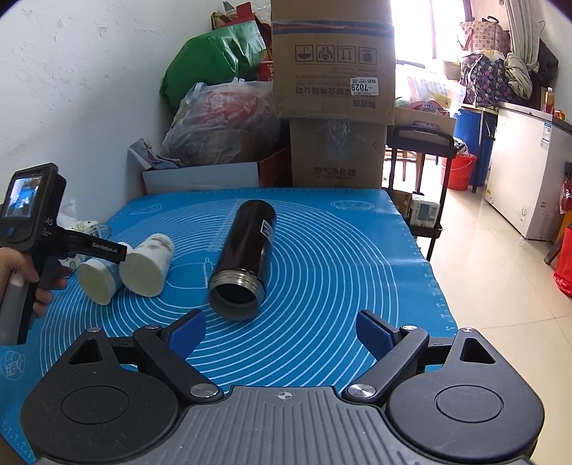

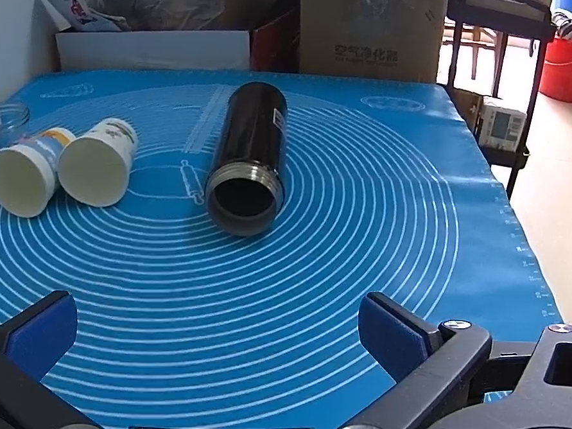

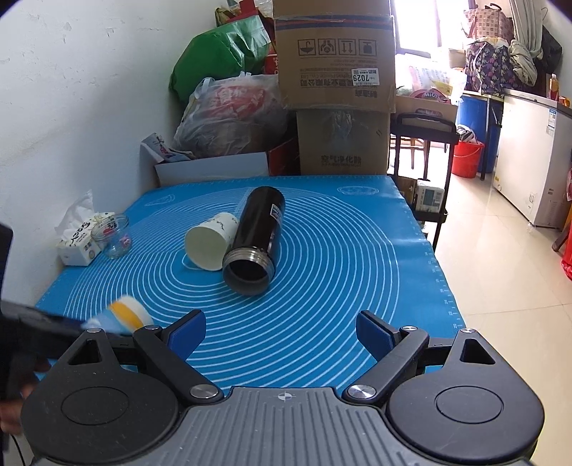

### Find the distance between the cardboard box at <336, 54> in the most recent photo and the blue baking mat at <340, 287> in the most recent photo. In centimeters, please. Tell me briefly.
Close to 46.6 centimetres.

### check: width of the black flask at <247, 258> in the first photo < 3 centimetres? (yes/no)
no

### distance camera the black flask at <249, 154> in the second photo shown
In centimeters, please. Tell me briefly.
That's 38.0 centimetres.

